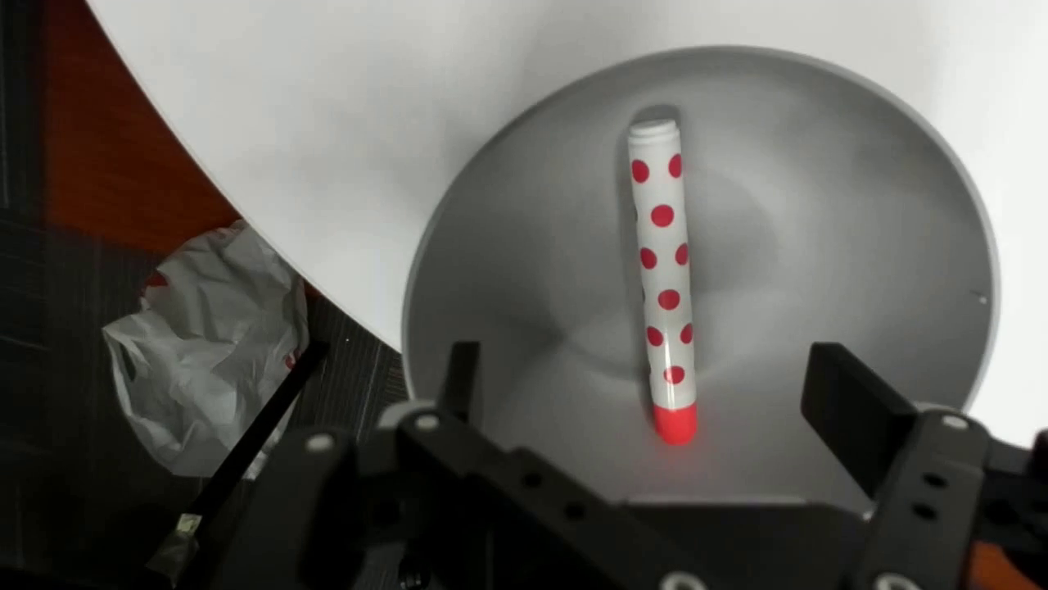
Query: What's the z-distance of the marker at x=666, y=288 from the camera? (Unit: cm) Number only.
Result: 21.2
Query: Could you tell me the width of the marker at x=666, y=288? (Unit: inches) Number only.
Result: 0.7
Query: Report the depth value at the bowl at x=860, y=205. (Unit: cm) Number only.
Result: 20.2
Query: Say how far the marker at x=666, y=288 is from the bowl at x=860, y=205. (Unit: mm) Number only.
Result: 69
